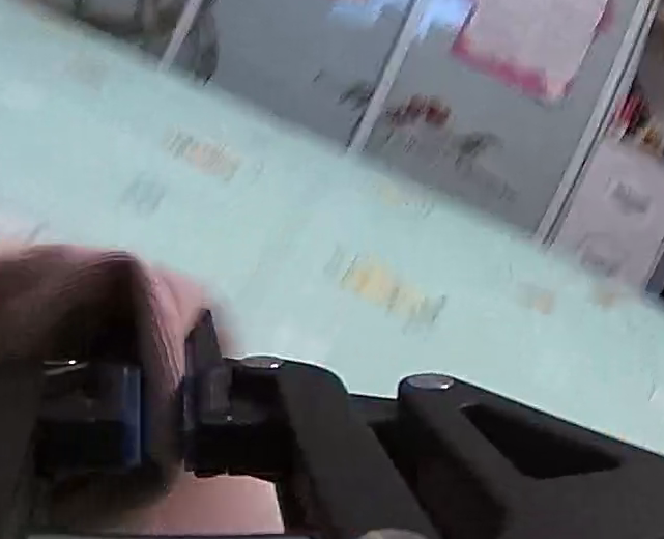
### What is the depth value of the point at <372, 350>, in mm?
~580 millimetres

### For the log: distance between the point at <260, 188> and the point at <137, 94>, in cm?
~32.5 centimetres

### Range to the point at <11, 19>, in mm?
~1303 millimetres

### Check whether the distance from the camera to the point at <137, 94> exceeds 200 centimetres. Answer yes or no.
No

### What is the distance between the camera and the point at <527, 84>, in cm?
~239.1 centimetres

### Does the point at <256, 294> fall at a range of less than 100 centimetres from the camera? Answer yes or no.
Yes

